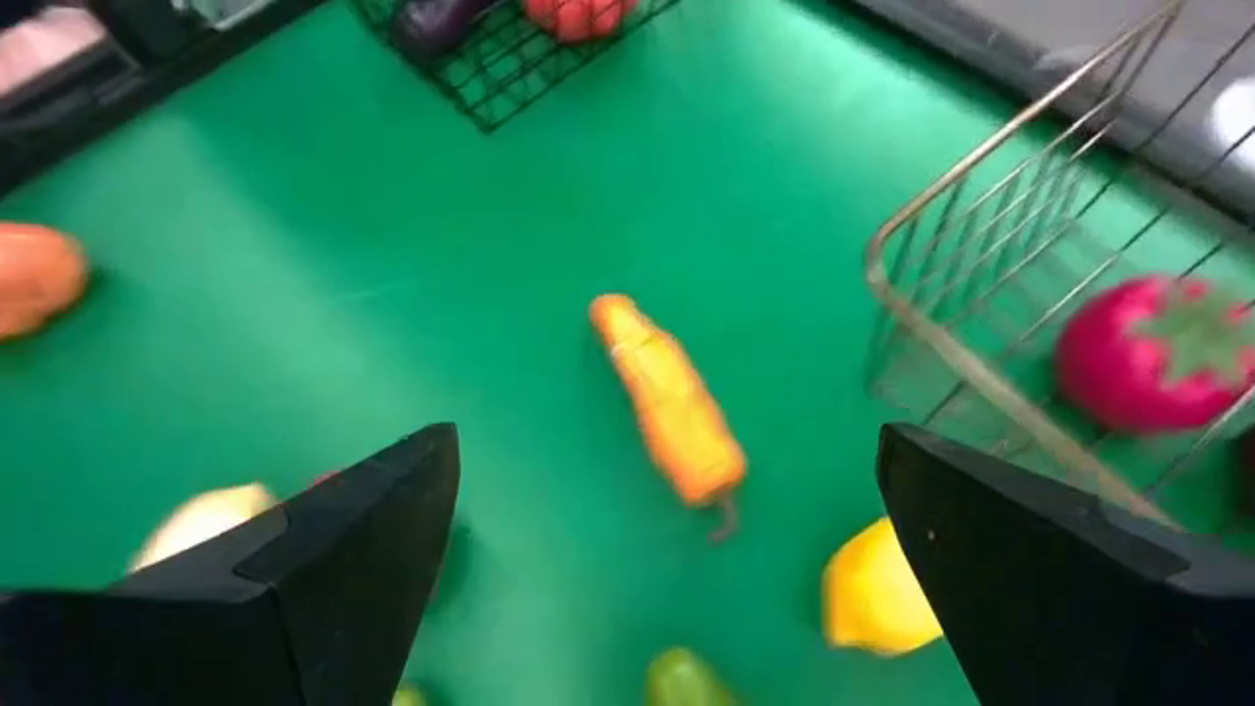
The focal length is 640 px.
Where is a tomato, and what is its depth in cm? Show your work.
Pixel: (1157, 342)
Edges: (1154, 277), (1154, 430)
Size in the image = 430 - 277 = 153 px
Actual size ~ 6.5 cm
Distance from the camera = focal length * actual size / size in the image = 640 * 6.5 / 153 = 27.2 cm
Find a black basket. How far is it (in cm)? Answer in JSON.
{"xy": [512, 61], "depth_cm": 45.4}
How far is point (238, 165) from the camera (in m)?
0.438
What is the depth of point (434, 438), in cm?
9.7
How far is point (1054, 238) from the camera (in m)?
0.347
